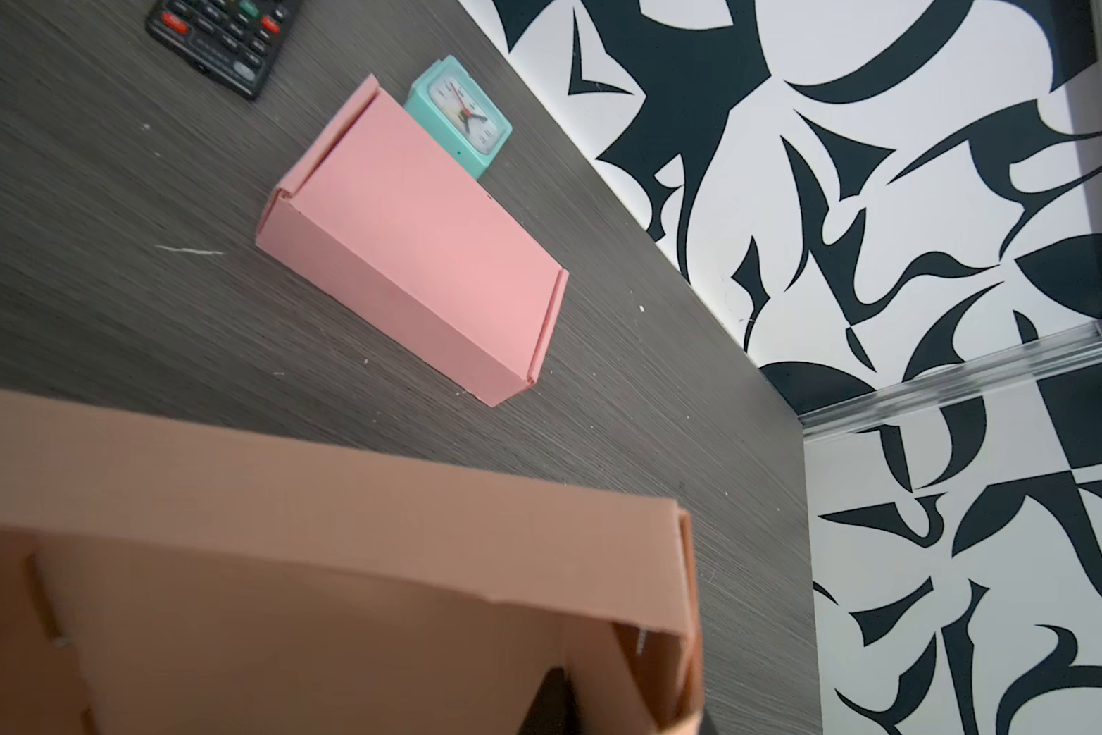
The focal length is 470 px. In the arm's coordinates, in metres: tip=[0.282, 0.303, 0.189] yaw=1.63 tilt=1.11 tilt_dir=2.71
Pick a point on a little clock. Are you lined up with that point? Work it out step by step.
Little clock: pixel (448, 103)
Where the gripper would land if it went straight down: (331, 677)
Offset right in the image ≈ -0.013 m (measured parallel to the ground, though from here the point appears right of the landing spot)
Offset up in the image ≈ 0.329 m
Image right, in the arm's axes = (cos(yaw), sin(yaw)) = (cos(1.63), sin(1.63)) = (-0.059, 0.998)
Image up, in the arm's axes = (-sin(yaw), cos(yaw)) = (-0.998, -0.059)
Move = offset right × image right + offset up × image up = -0.013 × (-0.059, 0.998) + 0.329 × (-0.998, -0.059) = (-0.328, -0.032) m
New position = tip + move = (0.282, 0.303) + (-0.328, -0.032) = (-0.046, 0.271) m
Distance to move = √((-0.328)² + (-0.032)²) = 0.330 m
Lined up (within 0.02 m)? 0.330 ≥ 0.02, so no
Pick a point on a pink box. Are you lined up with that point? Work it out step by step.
Pink box: pixel (383, 223)
Where the gripper would land if it went straight down: (331, 677)
Offset right in the image ≈ -0.034 m (measured parallel to the ground, though from here the point appears right of the landing spot)
Offset up in the image ≈ 0.198 m
Image right, in the arm's axes = (cos(yaw), sin(yaw)) = (cos(1.63), sin(1.63)) = (-0.059, 0.998)
Image up, in the arm's axes = (-sin(yaw), cos(yaw)) = (-0.998, -0.059)
Move = offset right × image right + offset up × image up = -0.034 × (-0.059, 0.998) + 0.198 × (-0.998, -0.059) = (-0.196, -0.046) m
New position = tip + move = (0.282, 0.303) + (-0.196, -0.046) = (0.086, 0.257) m
Distance to move = √((-0.196)² + (-0.046)²) = 0.201 m
Lined up (within 0.02 m)? 0.201 ≥ 0.02, so no
